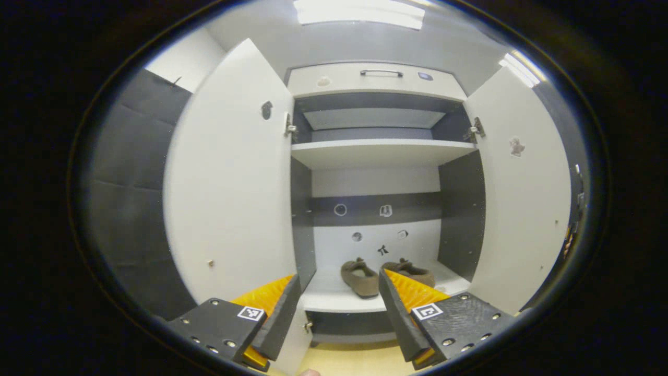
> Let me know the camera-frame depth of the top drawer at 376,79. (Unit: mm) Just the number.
340
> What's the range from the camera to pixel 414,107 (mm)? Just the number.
408
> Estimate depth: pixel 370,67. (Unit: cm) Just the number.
34.6
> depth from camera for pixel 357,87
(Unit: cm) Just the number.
34.2
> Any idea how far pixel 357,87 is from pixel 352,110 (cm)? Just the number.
11.6
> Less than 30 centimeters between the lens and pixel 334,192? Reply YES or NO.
NO
